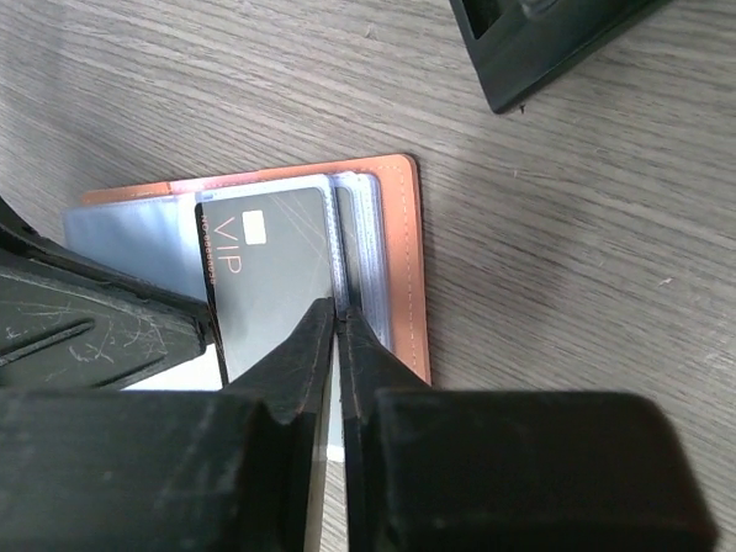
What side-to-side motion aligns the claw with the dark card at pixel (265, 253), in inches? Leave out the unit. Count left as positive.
+0.9
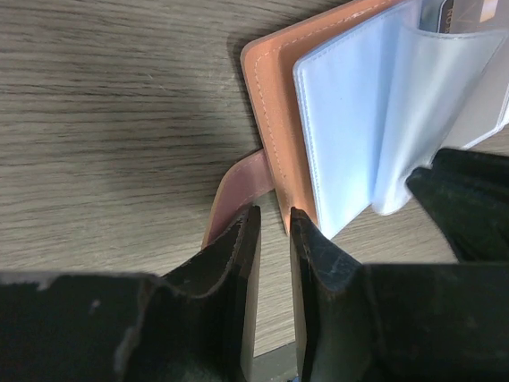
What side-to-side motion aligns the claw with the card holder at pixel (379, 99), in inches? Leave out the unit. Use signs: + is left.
-1.6
